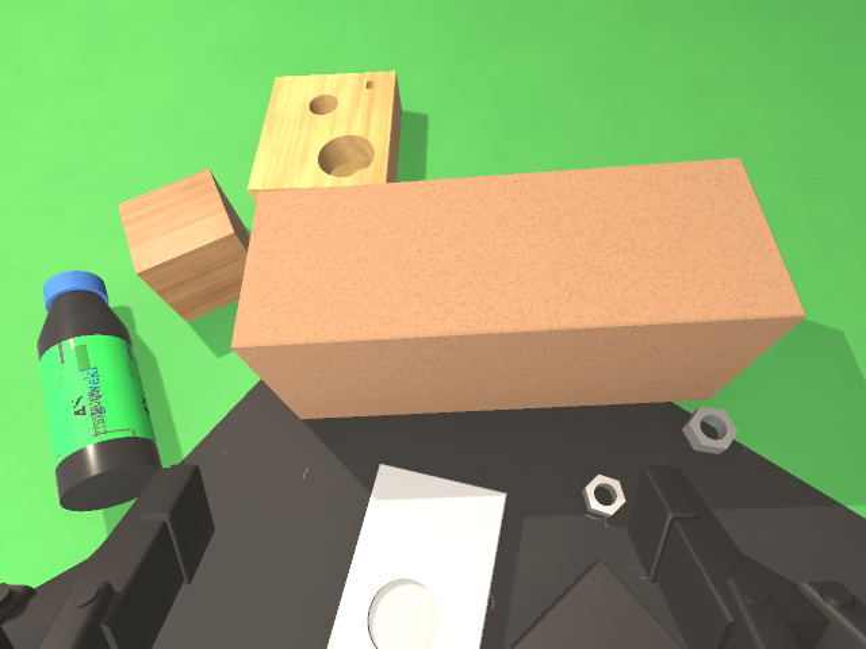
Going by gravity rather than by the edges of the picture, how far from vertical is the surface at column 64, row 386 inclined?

~84 degrees

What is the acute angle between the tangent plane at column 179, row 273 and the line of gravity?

~0 degrees

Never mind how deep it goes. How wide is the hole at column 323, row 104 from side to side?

~2.0 cm

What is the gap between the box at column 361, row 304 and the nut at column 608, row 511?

~3.6 cm

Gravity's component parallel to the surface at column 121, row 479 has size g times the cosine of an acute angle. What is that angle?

~0 degrees

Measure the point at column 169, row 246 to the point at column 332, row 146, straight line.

~12.0 cm

